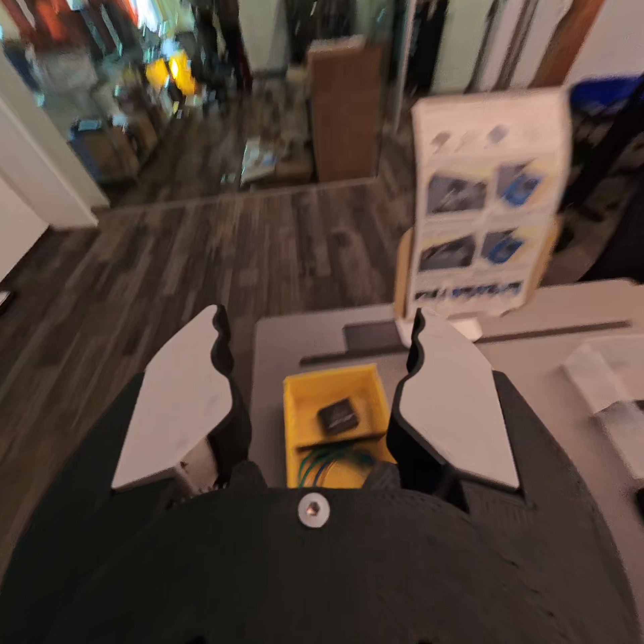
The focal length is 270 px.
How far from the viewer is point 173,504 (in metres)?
0.057

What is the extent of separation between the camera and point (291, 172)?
2.729m

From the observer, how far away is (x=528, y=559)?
47 millimetres

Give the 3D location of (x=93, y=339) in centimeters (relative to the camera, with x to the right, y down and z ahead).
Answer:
(-150.4, 11.8, 177.5)

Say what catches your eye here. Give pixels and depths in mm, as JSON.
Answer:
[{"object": "dark wood-plank floor", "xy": [209, 251], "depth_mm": 2263}, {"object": "stand", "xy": [488, 209], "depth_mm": 537}, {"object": "yellow plastic bin", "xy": [334, 378], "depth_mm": 634}, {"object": "small black box-shaped switch", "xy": [338, 421], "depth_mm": 625}]

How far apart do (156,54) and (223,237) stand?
381.1 centimetres

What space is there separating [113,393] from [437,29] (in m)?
5.488

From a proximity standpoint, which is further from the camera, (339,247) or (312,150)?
(312,150)

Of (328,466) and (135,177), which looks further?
(135,177)

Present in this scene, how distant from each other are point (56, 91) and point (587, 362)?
3825 millimetres

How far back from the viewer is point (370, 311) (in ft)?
2.813

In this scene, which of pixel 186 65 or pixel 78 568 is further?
pixel 186 65

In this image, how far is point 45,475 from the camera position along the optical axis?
1.298m

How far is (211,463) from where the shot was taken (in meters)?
0.067

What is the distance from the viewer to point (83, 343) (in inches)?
69.16

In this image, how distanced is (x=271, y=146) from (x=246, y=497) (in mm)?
3634

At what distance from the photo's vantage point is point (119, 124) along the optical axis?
8.928ft

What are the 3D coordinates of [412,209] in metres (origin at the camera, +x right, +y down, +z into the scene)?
(0.817, -1.010, 2.432)
